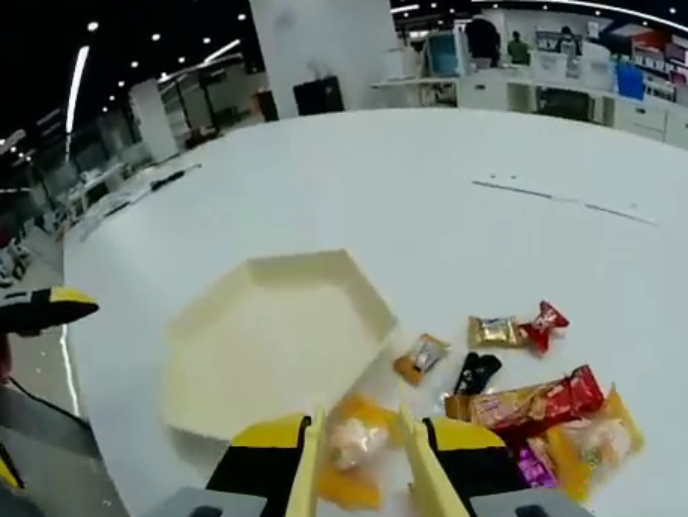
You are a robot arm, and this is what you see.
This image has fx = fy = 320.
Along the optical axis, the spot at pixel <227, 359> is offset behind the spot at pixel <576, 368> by 9.1cm.
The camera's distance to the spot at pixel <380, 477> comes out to 15.8cm.
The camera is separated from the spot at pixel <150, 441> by 20.5cm.
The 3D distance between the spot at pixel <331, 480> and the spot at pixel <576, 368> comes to 18.3cm.
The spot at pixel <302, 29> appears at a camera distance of 241.5cm.
